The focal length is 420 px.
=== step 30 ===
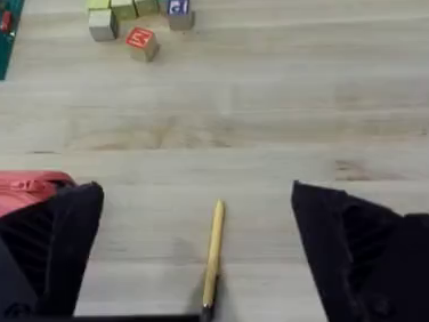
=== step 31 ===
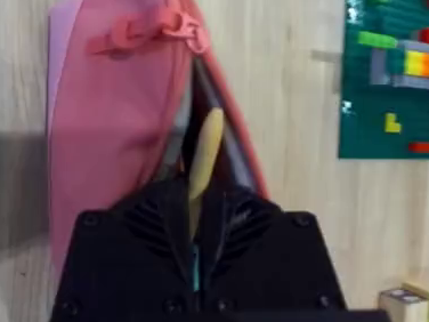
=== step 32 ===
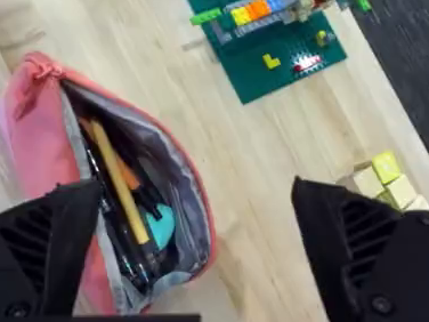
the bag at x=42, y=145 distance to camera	30 centimetres
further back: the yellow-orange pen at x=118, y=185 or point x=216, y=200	point x=216, y=200
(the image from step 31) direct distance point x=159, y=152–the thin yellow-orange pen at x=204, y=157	2 centimetres
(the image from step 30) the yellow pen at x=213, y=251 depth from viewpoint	44 centimetres
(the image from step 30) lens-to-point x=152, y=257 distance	45 centimetres
